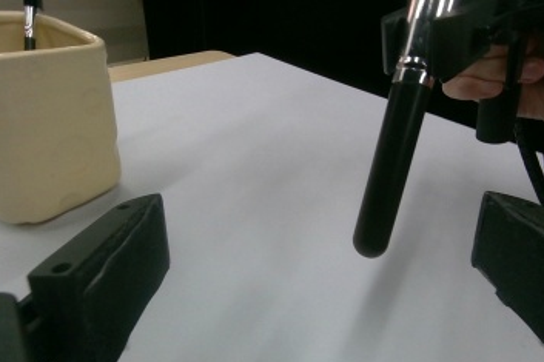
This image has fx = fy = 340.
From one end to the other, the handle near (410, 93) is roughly 3.0 inches.
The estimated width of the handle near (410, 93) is 0.6 inches.
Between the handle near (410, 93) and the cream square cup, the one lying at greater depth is the cream square cup.
